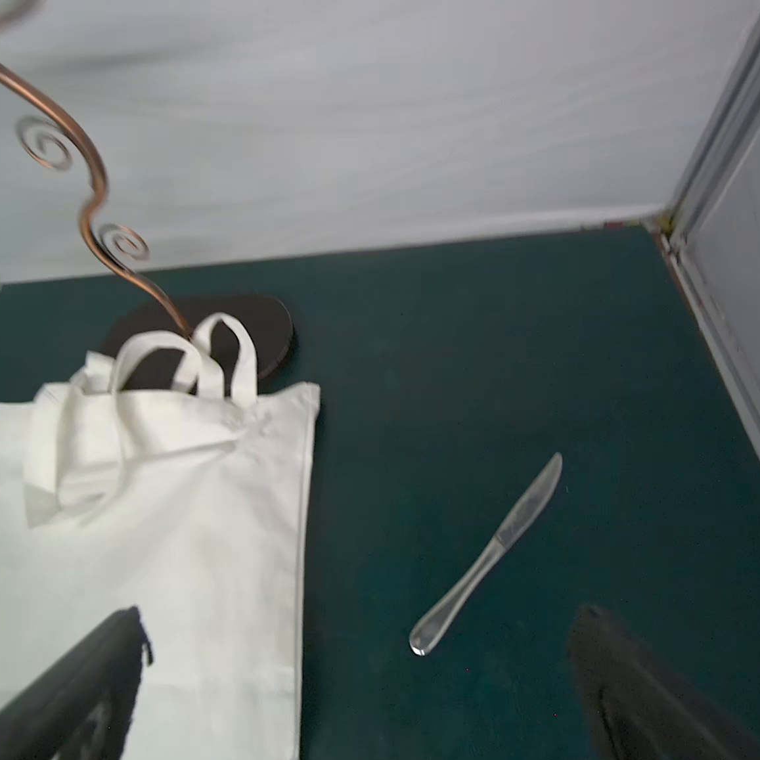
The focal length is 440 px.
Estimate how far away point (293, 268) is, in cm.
56.6
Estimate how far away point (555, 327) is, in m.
0.466
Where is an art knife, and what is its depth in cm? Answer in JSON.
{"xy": [489, 552], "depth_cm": 35.5}
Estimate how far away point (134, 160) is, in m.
0.507
